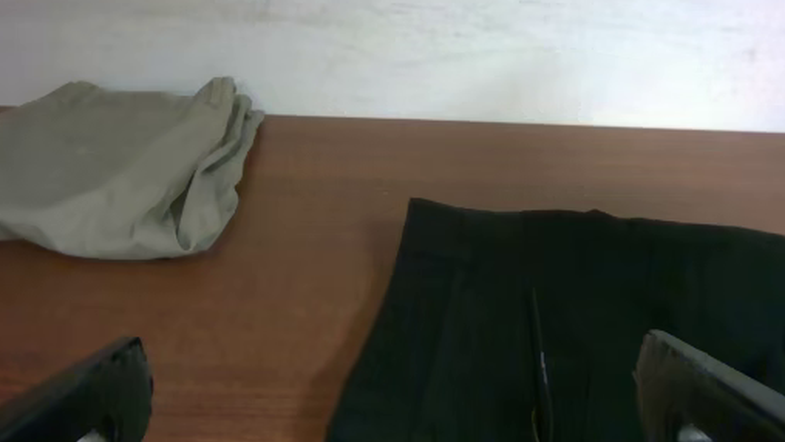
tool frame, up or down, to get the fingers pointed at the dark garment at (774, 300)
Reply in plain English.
The gripper should go down.
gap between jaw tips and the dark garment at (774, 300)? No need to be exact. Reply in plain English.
I'd put it at 15 inches.
